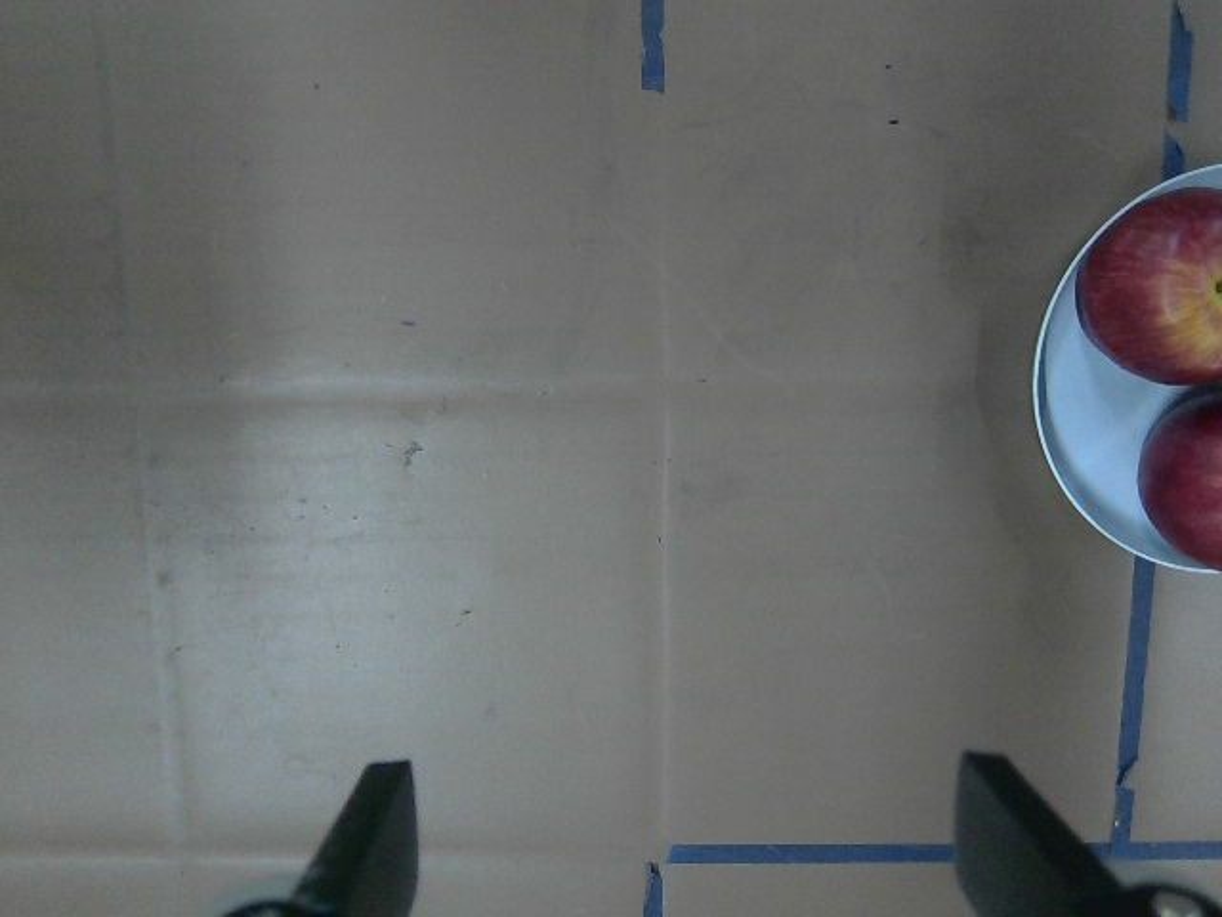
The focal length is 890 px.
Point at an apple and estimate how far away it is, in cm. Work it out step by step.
Location: (1148, 287)
Edge pixels: (1148, 199), (1148, 379)
Span in the image = 379 − 199 = 180 px
Actual span ≈ 7.2 cm
Depth = focal length × actual span ÷ span in the image = 890 × 7.2 ÷ 180 = 35.6 cm
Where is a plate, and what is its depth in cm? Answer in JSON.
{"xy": [1096, 411], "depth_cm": 40.7}
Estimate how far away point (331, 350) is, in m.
0.415
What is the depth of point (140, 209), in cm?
40.6
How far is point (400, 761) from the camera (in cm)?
44.7
